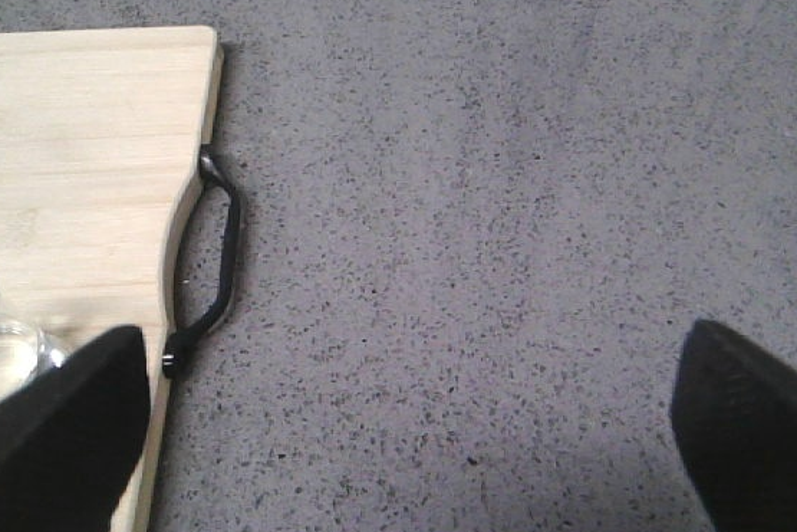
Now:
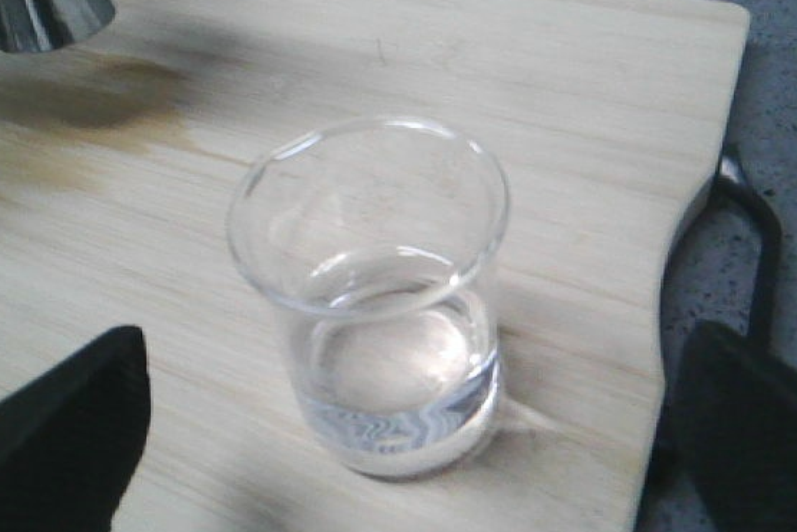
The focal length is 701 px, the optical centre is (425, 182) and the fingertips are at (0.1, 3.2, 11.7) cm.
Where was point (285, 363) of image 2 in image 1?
out of view
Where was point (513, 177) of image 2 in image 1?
[61, 219]
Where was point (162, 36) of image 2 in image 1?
out of view
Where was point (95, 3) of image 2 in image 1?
out of view
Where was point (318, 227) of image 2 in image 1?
out of view
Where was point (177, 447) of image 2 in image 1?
out of view
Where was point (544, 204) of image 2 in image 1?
[85, 233]
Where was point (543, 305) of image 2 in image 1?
[92, 304]
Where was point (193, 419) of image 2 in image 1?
out of view
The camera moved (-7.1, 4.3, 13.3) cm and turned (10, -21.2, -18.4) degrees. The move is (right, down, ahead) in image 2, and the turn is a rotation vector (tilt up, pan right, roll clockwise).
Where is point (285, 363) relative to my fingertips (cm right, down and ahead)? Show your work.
Match in image 1: out of view, so can't triangulate
Depth: about 16.3 cm
Right of the camera = (x - centre x) * depth / focal length = (285 - 425) * 16.3 / 701 = -3.3 cm
Down from the camera = (y - centre y) * depth / focal length = (363 - 182) * 16.3 / 701 = 4.2 cm
From the fingertips = (right, down, depth) - fingertips = (-3.3, 4.2, 16.3) - (0.1, 3.2, 11.7) = (-3.4, 1.0, 4.6) cm
If I closed now, would that point be between the fingertips? no
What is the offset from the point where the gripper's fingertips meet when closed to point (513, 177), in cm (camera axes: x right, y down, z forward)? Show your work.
Match in image 1: (61, 219)
Lens distortion: small
Corrected for the turn = (61, 219) rotated by (-10, 21.2, 18.4) degrees = (330, 265)
Shift in x = 330 - 513 = -183 px
Pixels from centre = 330 - 425 = -95 px
Depth = (focal length * move right - pixels from centre * move ahead) / shift = (701 * (-7.1) - (-95) * 13.3) / (-183) = (-4977.1 - (-1263.5)) / (-183) = -3713.6 / (-183) = 20.3 cm
Right of the camera = (x - centre x) * depth / focal length = (513 - 425) * 20.3 / 701 = 2.5 cm
Down from the camera = (y - centre y) * depth / focal length = (177 - 182) * 20.3 / 701 = -0.1 cm
From the fingertips = (right, down, depth) - fingertips = (2.5, -0.1, 20.3) - (0.1, 3.2, 11.7) = (2.4, -3.3, 8.6) cm
If I closed now, would that point be between the fingertips? no
